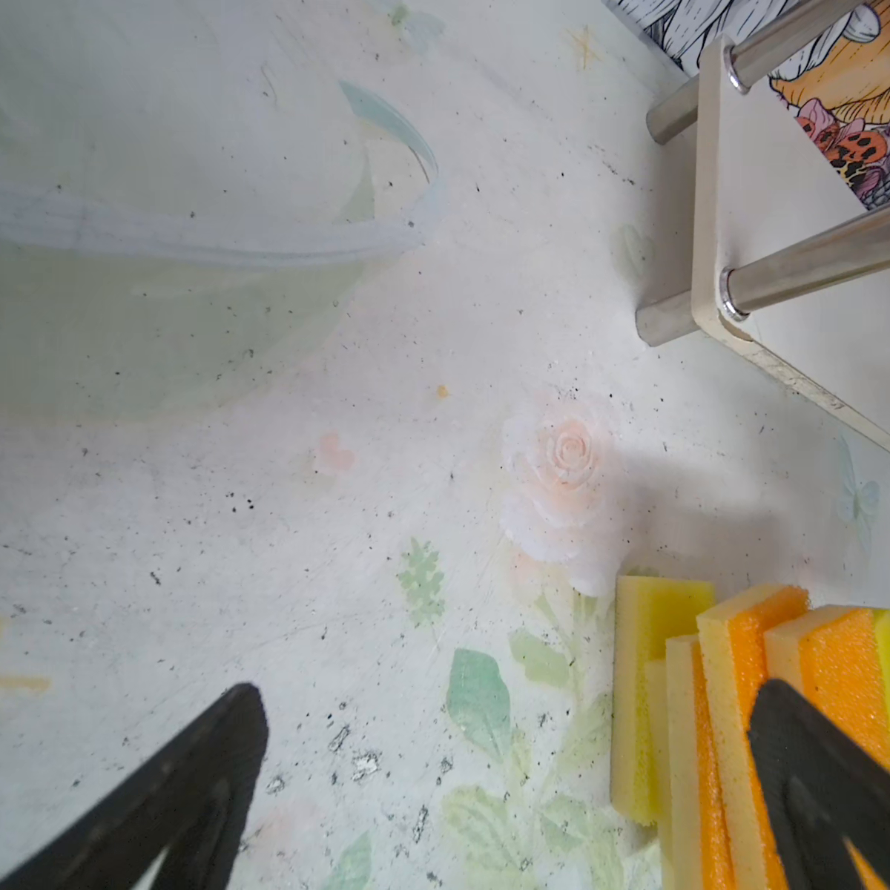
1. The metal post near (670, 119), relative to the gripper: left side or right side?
Right.
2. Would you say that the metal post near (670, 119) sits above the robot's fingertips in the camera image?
Yes.
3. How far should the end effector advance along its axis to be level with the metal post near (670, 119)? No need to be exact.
0.37 m.
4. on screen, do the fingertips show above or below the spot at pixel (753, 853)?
Above.
